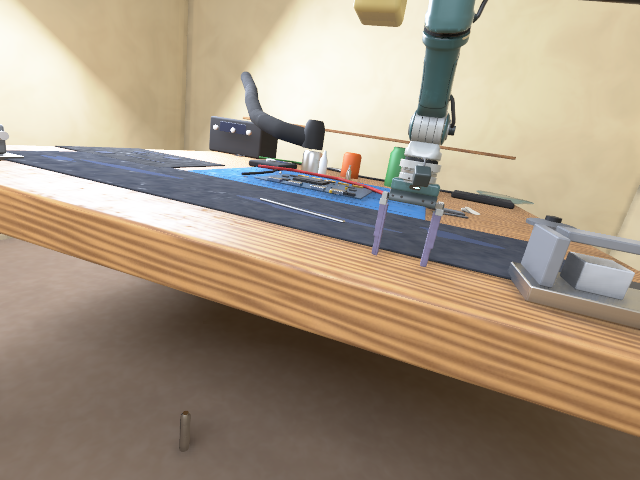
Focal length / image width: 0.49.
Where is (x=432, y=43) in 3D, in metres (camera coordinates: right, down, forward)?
(0.149, -0.261, 0.434)

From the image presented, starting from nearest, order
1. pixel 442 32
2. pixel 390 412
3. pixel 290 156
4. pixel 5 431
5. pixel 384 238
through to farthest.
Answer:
pixel 442 32 → pixel 384 238 → pixel 5 431 → pixel 390 412 → pixel 290 156

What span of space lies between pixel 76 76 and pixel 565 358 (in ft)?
10.161

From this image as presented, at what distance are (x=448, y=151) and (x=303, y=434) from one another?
8.012 ft

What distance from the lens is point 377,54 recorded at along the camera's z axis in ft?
8.960

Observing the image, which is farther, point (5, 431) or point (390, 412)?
point (390, 412)

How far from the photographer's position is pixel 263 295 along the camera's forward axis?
577 millimetres

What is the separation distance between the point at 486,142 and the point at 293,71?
178.6 cm

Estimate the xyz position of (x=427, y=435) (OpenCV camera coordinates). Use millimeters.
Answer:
(378, 687, 1146)

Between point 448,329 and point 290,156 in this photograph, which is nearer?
point 448,329

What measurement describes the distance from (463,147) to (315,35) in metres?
1.599

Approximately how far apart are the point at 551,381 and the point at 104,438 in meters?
1.146

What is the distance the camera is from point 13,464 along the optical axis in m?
0.854

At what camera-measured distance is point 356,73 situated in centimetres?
281.5

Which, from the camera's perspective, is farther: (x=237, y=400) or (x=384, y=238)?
(x=237, y=400)

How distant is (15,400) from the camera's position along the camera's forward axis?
103.2 centimetres

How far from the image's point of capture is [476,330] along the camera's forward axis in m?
0.477

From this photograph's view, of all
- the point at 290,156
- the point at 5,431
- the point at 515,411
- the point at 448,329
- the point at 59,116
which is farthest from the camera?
the point at 290,156

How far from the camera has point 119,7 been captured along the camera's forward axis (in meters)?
2.505

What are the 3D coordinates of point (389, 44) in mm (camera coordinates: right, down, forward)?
(572, -1609, 2687)

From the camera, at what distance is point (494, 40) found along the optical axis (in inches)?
97.13

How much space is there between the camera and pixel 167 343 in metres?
1.401

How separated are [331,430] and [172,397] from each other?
56.1 centimetres
